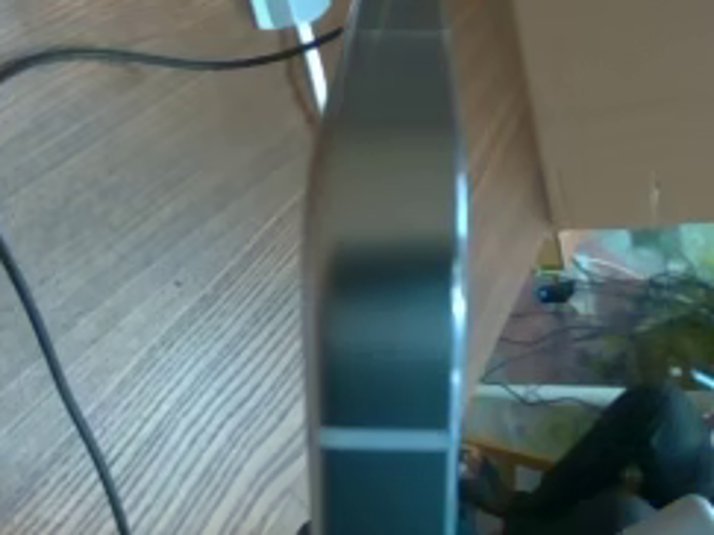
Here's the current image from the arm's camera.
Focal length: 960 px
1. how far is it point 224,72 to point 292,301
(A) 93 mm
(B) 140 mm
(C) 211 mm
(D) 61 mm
(B)
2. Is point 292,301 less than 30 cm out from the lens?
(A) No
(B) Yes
(A)
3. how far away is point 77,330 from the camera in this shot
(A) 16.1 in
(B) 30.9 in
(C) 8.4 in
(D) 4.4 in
(A)
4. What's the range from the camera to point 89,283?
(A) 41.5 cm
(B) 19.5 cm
(A)
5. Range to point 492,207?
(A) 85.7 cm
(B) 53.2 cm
(A)
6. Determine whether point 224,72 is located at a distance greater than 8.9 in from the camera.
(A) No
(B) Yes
(B)
